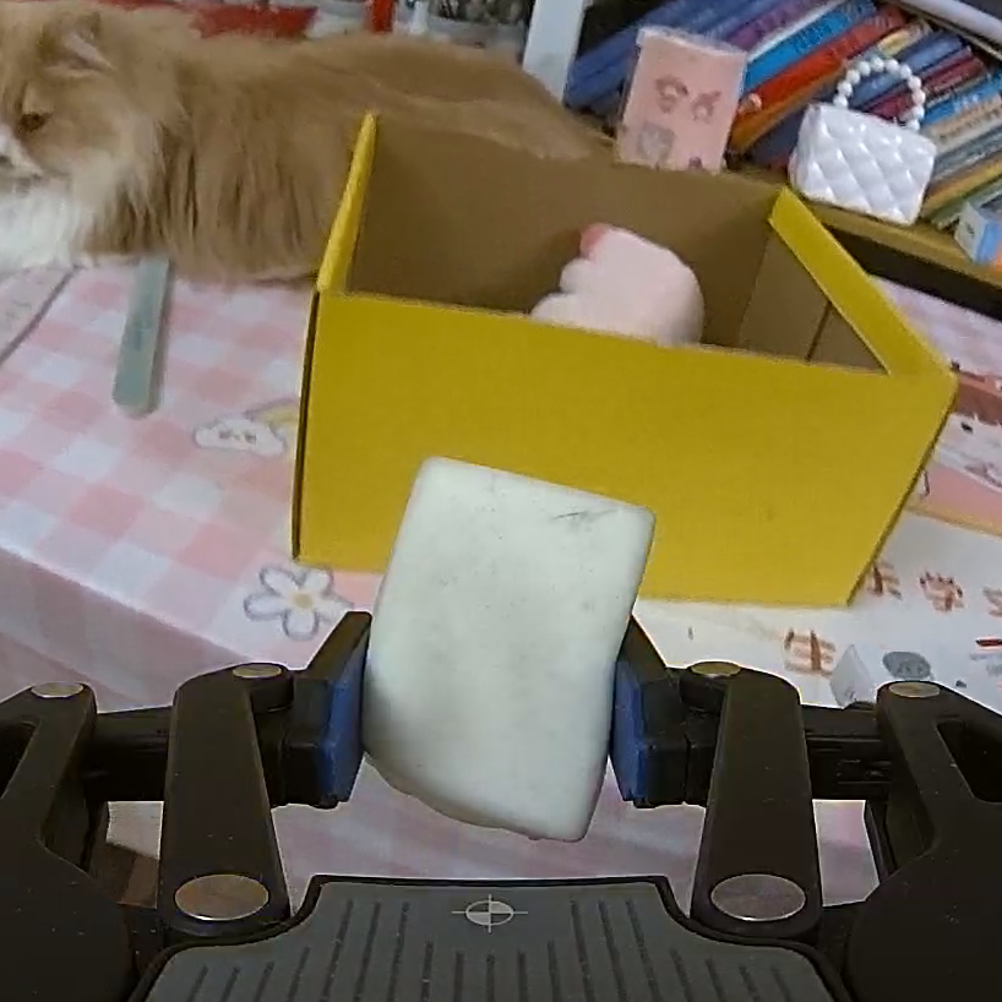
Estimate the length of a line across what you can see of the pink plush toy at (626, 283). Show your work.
Actual size ≈ 7.2 cm
Endpoints: (564, 272), (701, 297)
Size in the image = √((701 - 564)² + (297 - 272)²) = 139 px
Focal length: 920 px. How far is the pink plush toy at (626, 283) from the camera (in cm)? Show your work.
Depth = focal length × actual size / size in the image = 920 × 7.2 / 139 = 47.7 cm
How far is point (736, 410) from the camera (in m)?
0.313
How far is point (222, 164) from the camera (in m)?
0.525
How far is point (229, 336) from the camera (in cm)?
47.1
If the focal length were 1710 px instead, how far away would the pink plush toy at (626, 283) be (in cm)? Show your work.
Depth = focal length × actual size / size in the image = 1710 × 7.2 / 139 = 88.6 cm
